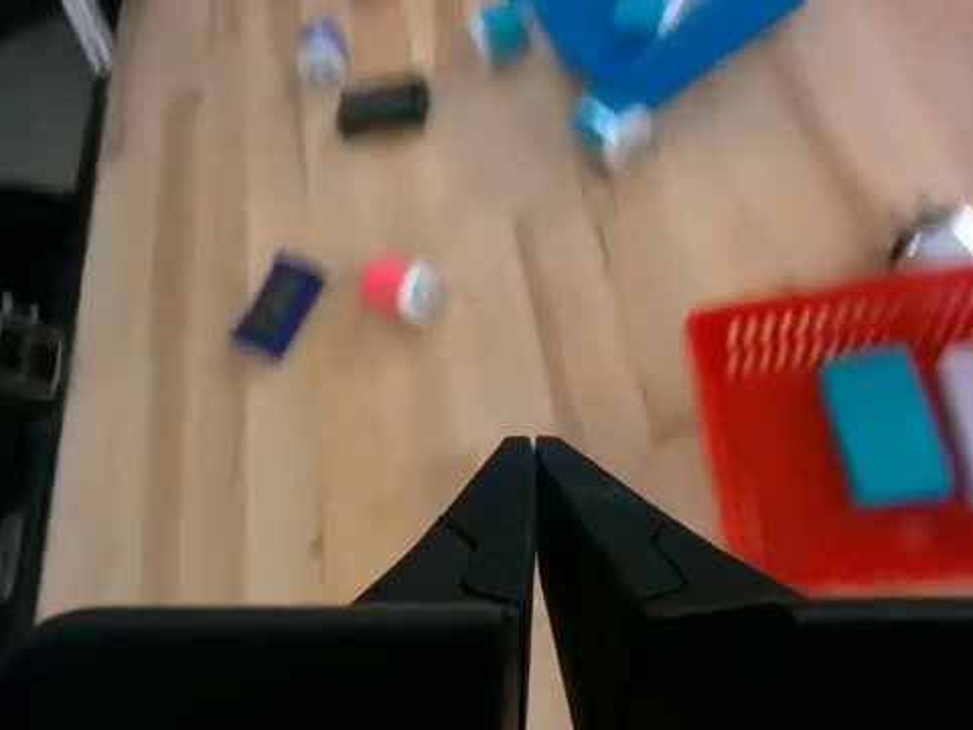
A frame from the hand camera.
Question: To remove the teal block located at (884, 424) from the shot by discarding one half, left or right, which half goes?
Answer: Right.

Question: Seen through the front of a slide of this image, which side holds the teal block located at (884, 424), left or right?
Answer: Right.

